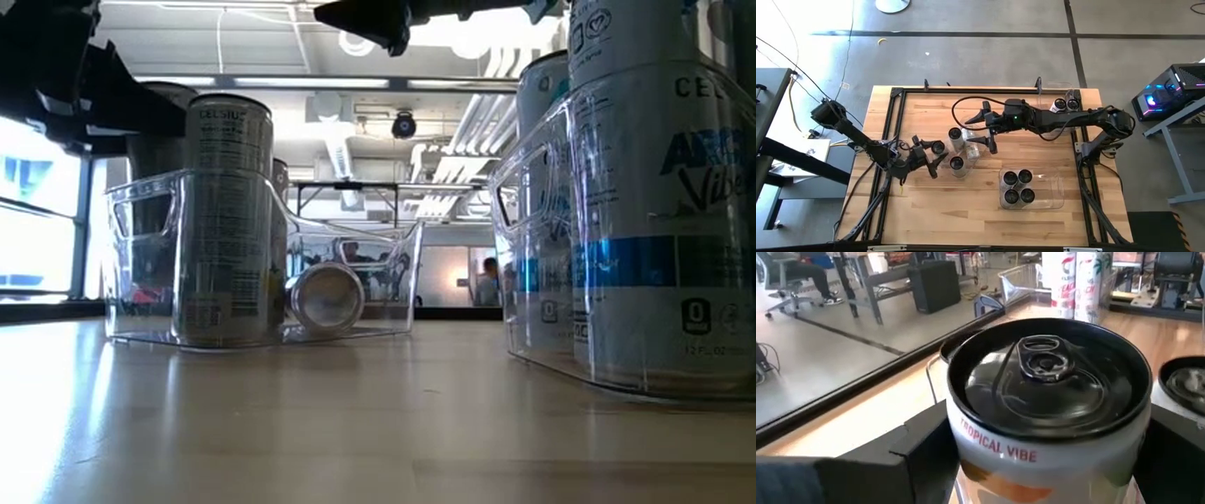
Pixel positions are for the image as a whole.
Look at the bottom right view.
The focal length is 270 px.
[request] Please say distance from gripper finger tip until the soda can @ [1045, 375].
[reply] 34 millimetres
